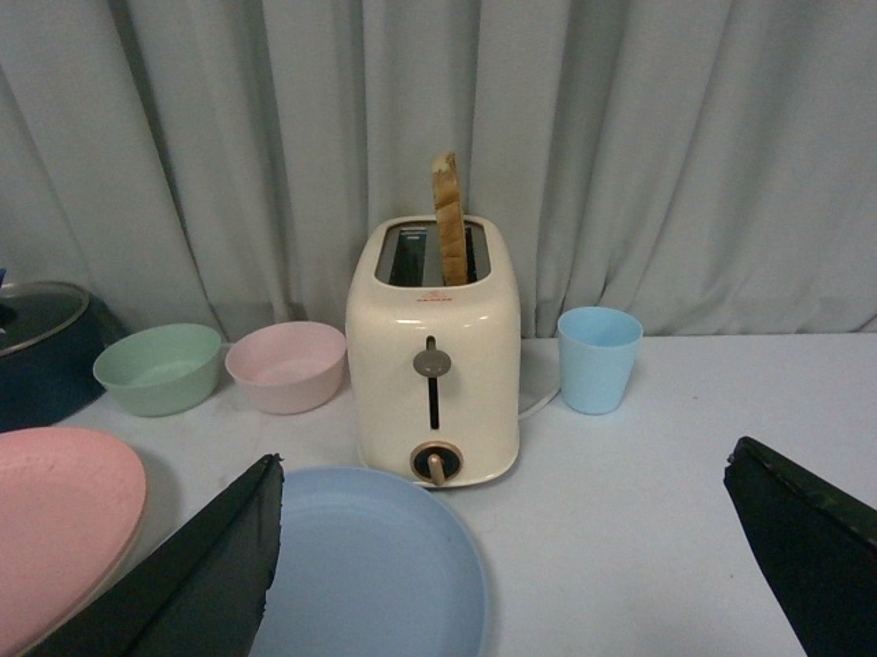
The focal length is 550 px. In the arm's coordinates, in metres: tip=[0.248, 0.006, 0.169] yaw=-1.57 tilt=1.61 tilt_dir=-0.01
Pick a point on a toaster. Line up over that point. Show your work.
Toaster: at (433, 348)
Spot straight below the gripper: below the picture
Offset right in the picture: about -0.014 m
Offset up in the picture: about 0.239 m
Picture right, in the arm's axes = (cos(yaw), sin(yaw)) = (cos(-1.57), sin(-1.57)) = (0.001, -1.000)
Picture up, in the arm's axes = (-sin(yaw), cos(yaw)) = (1.000, 0.001)
Move = offset right * picture right + offset up * picture up = -0.014 * (0.001, -1.000) + 0.239 * (1.000, 0.001) = (0.239, 0.014) m
Goal = tip + move = (0.248, 0.006) + (0.239, 0.014) = (0.487, 0.020) m
Distance to move = sqrt(0.239^2 + 0.014^2) = 0.239 m
Lined up already (within 0.02 m)? 0.239 >= 0.02, so no
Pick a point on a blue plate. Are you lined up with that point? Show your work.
Blue plate: at (378, 575)
Spot straight below the gripper: below the picture
Offset right in the picture: about -0.056 m
Offset up in the picture: about 0.174 m
Picture right, in the arm's axes = (cos(yaw), sin(yaw)) = (cos(-1.57), sin(-1.57)) = (0.001, -1.000)
Picture up, in the arm's axes = (-sin(yaw), cos(yaw)) = (1.000, 0.001)
Move = offset right * picture right + offset up * picture up = -0.056 * (0.001, -1.000) + 0.174 * (1.000, 0.001) = (0.174, 0.056) m
Goal = tip + move = (0.248, 0.006) + (0.174, 0.056) = (0.422, 0.062) m
Distance to move = sqrt(0.174^2 + 0.056^2) = 0.183 m
Lined up (within 0.02 m)? 0.183 >= 0.02, so no
